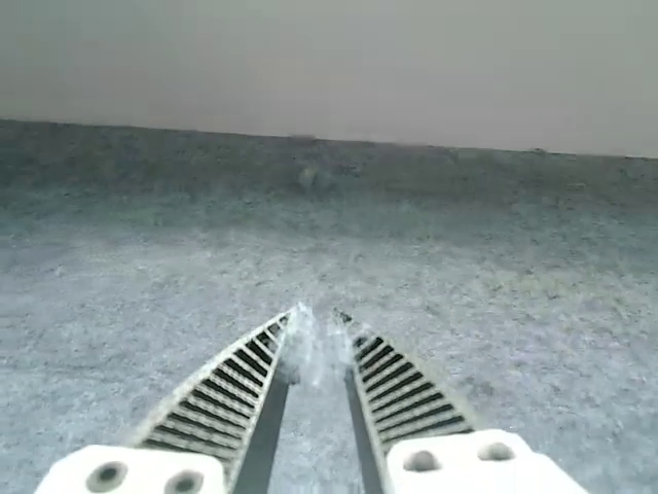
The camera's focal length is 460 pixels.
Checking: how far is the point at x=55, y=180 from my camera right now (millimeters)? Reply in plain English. Along the camera's viewing axis, the point at x=55, y=180 is 424 mm out.
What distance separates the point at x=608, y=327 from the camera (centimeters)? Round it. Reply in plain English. The z-distance from the camera to the point at x=608, y=327 is 31 cm.
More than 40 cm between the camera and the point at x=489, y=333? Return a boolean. False
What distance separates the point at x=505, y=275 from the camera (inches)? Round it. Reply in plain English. The point at x=505, y=275 sits 13 in from the camera.
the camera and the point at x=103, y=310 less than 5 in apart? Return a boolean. False
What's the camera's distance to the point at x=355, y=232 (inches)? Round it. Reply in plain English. The estimated depth of the point at x=355, y=232 from the camera is 15 in.
